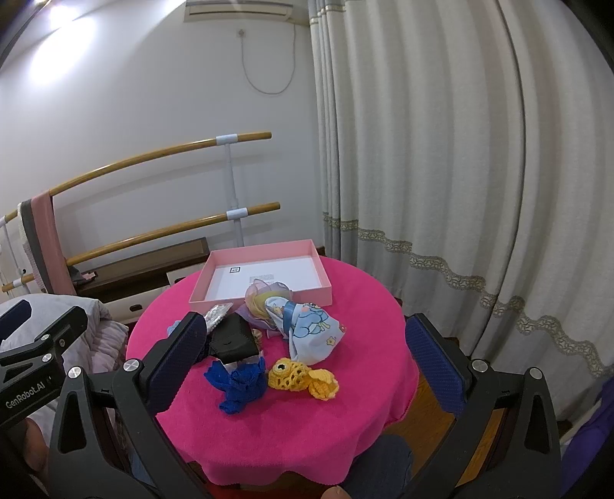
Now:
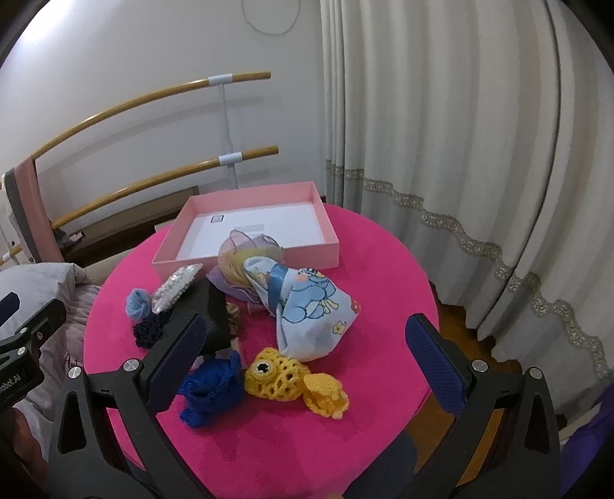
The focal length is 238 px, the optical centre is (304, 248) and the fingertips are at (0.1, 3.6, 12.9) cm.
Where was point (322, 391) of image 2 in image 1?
[321, 378]
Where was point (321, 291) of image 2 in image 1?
[318, 317]
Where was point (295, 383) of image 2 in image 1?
[303, 376]
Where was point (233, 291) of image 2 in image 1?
[257, 321]
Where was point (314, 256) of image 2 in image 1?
[314, 296]
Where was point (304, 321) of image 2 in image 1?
[307, 335]
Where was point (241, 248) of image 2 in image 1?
[261, 291]
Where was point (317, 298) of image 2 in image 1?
[316, 321]
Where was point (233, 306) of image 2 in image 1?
[257, 332]
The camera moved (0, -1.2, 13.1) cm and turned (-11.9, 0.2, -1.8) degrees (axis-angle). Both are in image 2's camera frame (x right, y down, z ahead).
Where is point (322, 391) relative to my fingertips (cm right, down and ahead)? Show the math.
In image 1: (321, 378)
Lens distortion: large, but it has little effect on this depth
Corrected for the turn = (321, 378) rotated by (11.9, -0.2, 1.8) degrees = (316, 320)
Parallax in y = 320 - 391 = -71 px
Pixels from centre = 320 - 248 = 72 px
Depth = (focal length · move down - pixels from centre · move ahead) / parallax = (238 · (-1.2) - 72 · 13.1) / (-71) = (-285.6 - 943.2) / (-71) = -1228.8 / (-71) = 17.3 cm
Right of the camera ≈ 1.5 cm
Down from the camera ≈ 12.1 cm
Offset = (right, down, depth) - fingertips = (1.5, 12.1, 17.3) - (0.1, 3.6, 12.9) = (1.4, 8.5, 4.4) cm
Between the fingers? no
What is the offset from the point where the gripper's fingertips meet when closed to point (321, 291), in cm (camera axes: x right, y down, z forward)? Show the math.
In image 1: (318, 317)
Lens distortion: too large to triangulate
Estimated depth ≈ 23.8 cm
Right of the camera = (x - centre x) · depth / focal length = (321 - 304) · 23.8 / 238 = 1.7 cm
Down from the camera = (y - centre y) · depth / focal length = (291 - 248) · 23.8 / 238 = 4.3 cm
Offset = (right, down, depth) - fingertips = (1.7, 4.3, 23.8) - (0.1, 3.6, 12.9) = (1.6, 0.7, 10.9) cm
Between the fingers? no
